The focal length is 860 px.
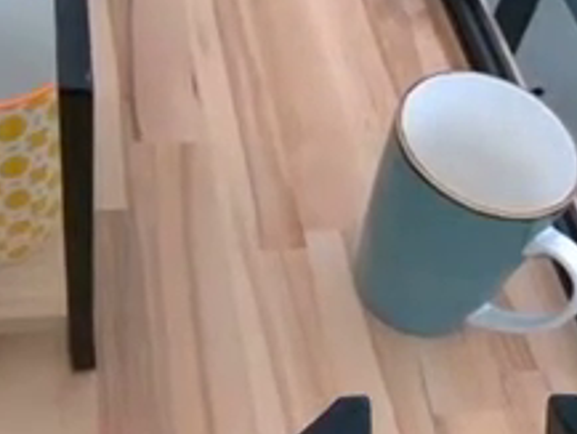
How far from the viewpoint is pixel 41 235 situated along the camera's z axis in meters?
0.396

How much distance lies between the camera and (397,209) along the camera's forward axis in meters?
0.418

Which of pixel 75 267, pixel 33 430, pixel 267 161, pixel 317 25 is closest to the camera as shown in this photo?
pixel 75 267

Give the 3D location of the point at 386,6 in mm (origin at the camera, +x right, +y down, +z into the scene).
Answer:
(77, -158, 663)

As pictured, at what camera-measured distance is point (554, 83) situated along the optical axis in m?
2.038

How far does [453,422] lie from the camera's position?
1.450ft

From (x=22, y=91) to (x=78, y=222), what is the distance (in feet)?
0.186

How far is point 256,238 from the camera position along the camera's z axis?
495mm

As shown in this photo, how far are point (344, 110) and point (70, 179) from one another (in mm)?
287

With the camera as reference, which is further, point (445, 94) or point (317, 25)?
point (317, 25)

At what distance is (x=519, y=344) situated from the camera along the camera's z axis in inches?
19.02

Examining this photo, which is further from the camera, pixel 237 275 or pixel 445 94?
pixel 237 275

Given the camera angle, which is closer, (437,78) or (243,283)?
(437,78)

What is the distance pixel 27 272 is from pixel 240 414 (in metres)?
0.119

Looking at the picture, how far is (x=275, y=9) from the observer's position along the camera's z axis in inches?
24.88

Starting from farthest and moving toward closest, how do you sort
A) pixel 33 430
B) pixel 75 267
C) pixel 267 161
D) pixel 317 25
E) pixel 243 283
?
pixel 317 25
pixel 267 161
pixel 243 283
pixel 33 430
pixel 75 267

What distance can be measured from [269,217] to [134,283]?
0.296 ft

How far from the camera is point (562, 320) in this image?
41.5cm

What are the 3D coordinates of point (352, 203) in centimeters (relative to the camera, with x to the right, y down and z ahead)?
(4.0, -0.7, 52.7)

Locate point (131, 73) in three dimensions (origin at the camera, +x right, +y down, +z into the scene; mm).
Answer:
(-95, -88, 561)

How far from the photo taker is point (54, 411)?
0.408 m

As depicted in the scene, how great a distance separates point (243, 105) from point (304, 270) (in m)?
0.130

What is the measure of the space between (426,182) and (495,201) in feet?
0.106
